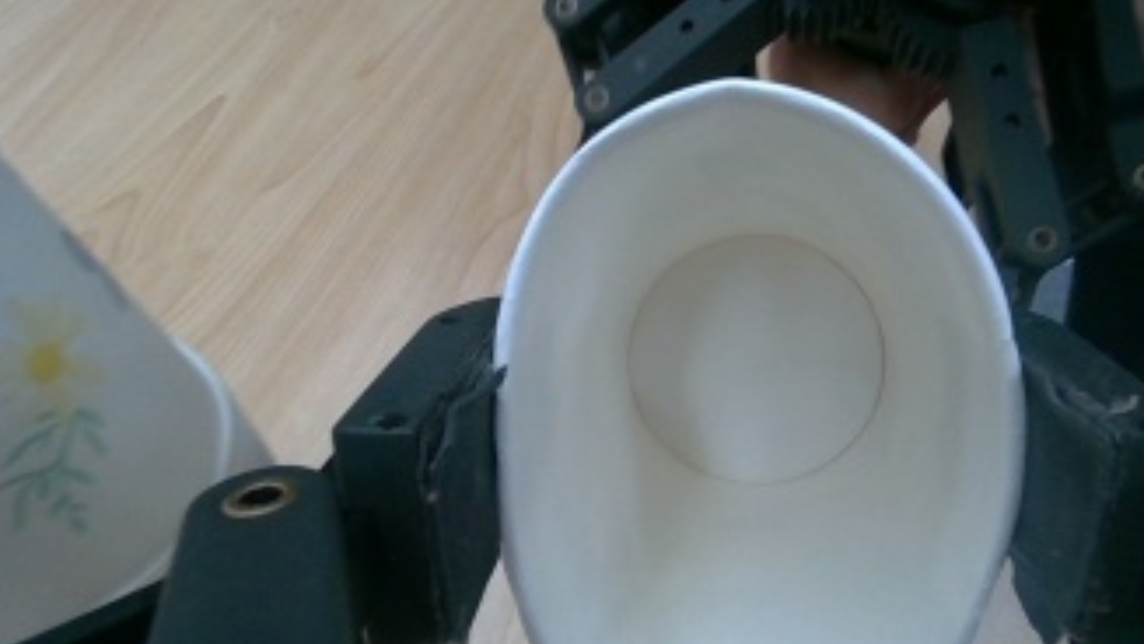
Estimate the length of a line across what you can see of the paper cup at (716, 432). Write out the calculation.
Actual size ≈ 6.3 cm
Edges: (501, 439), (1018, 424)
Apparent size = √((1018 − 501)² + (439 − 424)²) = 517 px
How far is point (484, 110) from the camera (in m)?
0.379
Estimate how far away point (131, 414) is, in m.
0.121
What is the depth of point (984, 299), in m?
0.091
